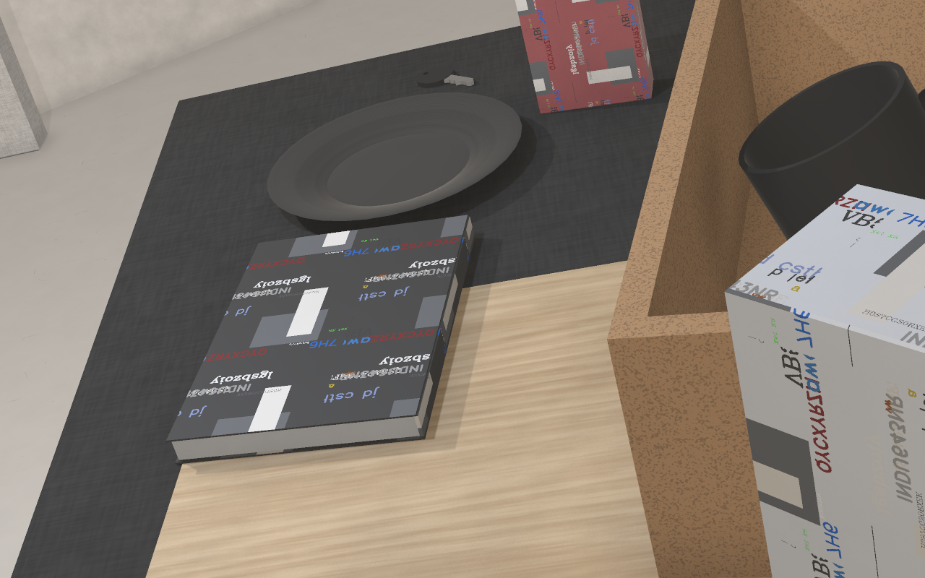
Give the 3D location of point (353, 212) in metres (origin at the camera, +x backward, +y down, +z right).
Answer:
(-0.955, -0.047, -0.067)

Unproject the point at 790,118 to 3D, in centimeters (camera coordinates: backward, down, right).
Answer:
(-76.2, -8.3, 16.0)

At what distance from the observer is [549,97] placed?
1032mm

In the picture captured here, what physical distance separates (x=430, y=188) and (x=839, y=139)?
0.292 meters

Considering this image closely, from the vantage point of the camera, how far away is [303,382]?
0.798m

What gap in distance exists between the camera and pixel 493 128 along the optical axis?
3.317 feet

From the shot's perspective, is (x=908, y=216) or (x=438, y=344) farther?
(x=438, y=344)

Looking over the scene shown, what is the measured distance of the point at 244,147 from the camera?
1105mm

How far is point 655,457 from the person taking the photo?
0.606 meters

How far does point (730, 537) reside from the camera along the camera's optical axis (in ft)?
2.034

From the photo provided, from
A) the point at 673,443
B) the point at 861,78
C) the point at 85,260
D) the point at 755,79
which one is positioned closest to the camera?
the point at 673,443

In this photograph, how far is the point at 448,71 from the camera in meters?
1.127

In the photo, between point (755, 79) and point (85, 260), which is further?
point (85, 260)

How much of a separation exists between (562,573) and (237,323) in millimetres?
285

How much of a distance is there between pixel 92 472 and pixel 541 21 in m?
0.411

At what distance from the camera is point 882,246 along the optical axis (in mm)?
390

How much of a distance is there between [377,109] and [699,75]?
363 millimetres
